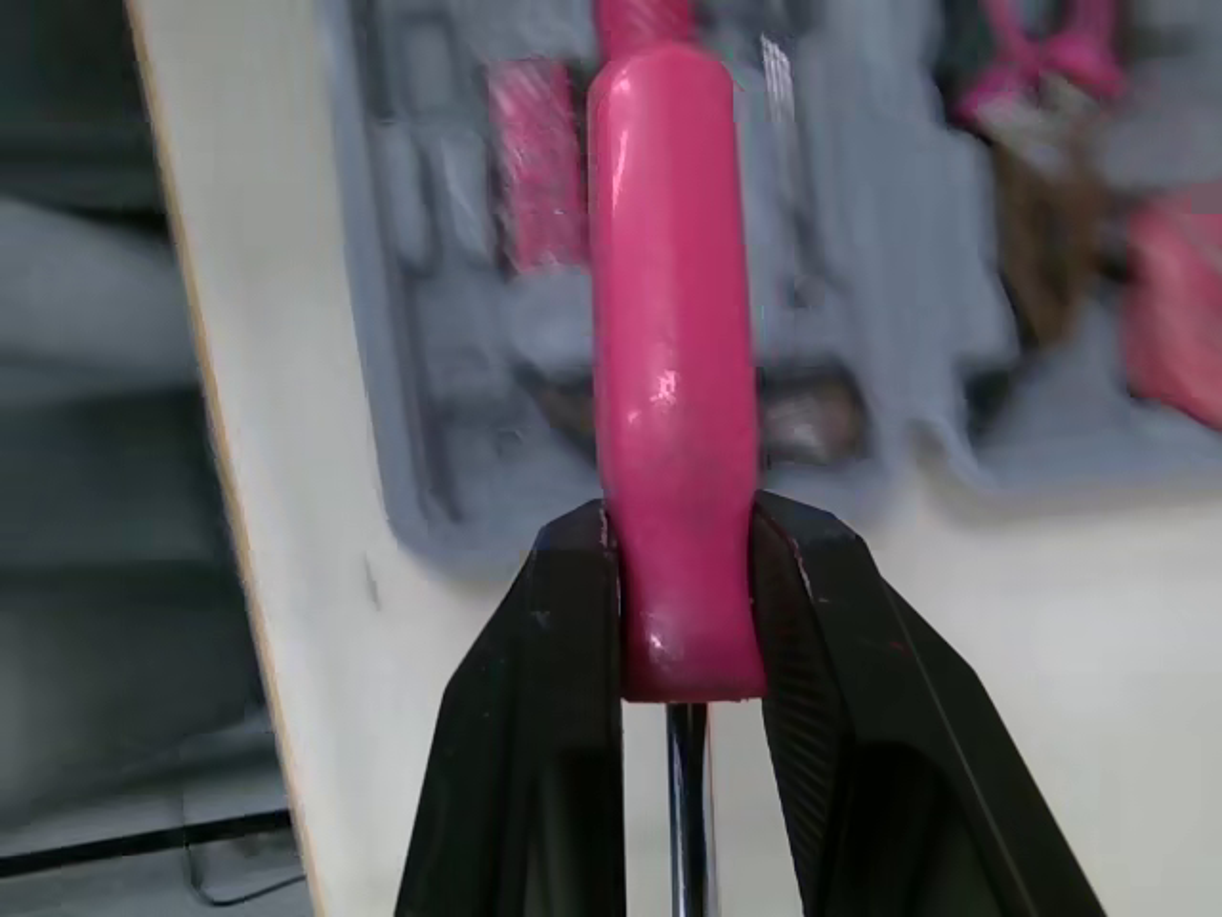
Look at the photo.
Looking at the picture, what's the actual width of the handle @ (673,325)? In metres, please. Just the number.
0.020
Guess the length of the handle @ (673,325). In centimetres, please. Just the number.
8.0
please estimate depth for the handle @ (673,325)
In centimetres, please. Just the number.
8.9
